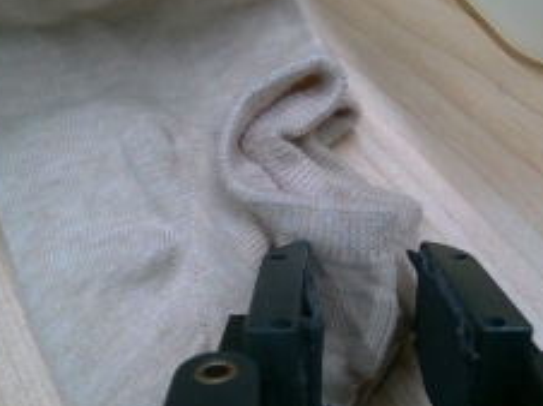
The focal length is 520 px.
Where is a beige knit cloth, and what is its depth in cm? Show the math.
Pixel: (171, 104)
Endpoints: (8, 240), (344, 84)
Size in pixels = √((344 - 8)² + (240 - 84)²) = 370 px
Actual size ≈ 8.3 cm
Depth = focal length × actual size / size in pixels = 520 × 8.3 / 370 = 11.7 cm
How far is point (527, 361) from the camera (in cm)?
6.7
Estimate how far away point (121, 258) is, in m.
0.10
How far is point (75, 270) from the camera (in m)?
0.10
